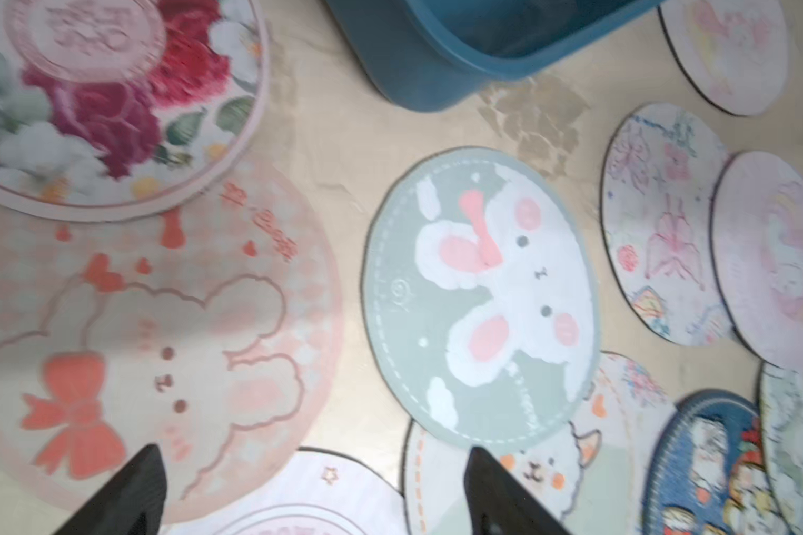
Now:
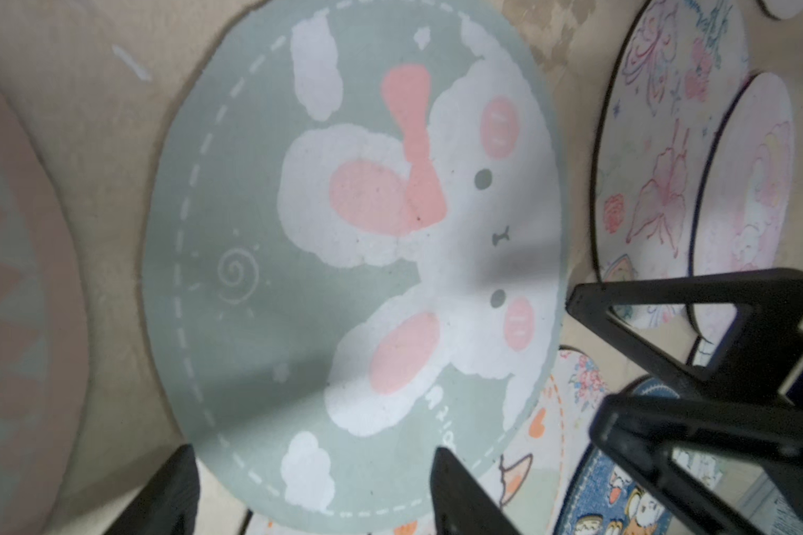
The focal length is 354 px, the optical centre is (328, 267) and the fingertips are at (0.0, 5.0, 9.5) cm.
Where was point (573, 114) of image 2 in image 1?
[577, 201]
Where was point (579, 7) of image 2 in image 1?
[567, 144]
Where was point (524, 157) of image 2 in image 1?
[547, 227]
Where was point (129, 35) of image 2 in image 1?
[357, 197]
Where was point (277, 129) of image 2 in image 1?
[413, 225]
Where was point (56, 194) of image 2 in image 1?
[334, 257]
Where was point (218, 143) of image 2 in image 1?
[390, 233]
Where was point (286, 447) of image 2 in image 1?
[428, 384]
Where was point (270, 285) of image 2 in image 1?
[414, 296]
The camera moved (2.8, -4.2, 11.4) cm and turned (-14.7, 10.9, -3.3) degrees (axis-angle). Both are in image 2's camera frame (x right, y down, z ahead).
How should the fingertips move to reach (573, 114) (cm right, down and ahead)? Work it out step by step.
Same point in image 1: (577, 201)
Lens distortion: small
Corrected for the turn = (577, 201) rotated by (14.7, -10.9, 3.3) degrees = (507, 126)
Disparity in x = 507 - 573 = -66 px
Pixels from centre = 507 - 328 = 179 px
Depth = (focal length * move right - pixels from centre * move ahead) / disparity = (354 * 2.8 - 179 * 11.4) / (-66) = (991.2 - 2040.6) / (-66) = -1049.4 / (-66) = 15.9 cm
Right of the camera: about 11.0 cm
Down from the camera: about -6.4 cm
From the fingertips = (right, down, depth) - fingertips = (11.0, -6.4, 15.9) - (0.0, 5.0, 9.5) = (11.0, -11.4, 6.4) cm
If I closed now, would that point be between the fingertips? no
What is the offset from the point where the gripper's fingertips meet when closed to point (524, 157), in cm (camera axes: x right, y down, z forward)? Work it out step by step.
Same point in image 1: (547, 227)
Lens distortion: small
Corrected for the turn = (547, 227) rotated by (14.7, -10.9, 3.3) degrees = (476, 149)
Disparity in x = 476 - 524 = -48 px
Pixels from centre = 476 - 328 = 148 px
Depth = (focal length * move right - pixels from centre * move ahead) / disparity = (354 * 2.8 - 148 * 11.4) / (-48) = (991.2 - 1687.2) / (-48) = -696 / (-48) = 14.5 cm
Right of the camera: about 8.0 cm
Down from the camera: about -4.2 cm
From the fingertips = (right, down, depth) - fingertips = (8.0, -4.2, 14.5) - (0.0, 5.0, 9.5) = (8.0, -9.2, 5.0) cm
If I closed now, would that point be between the fingertips? no
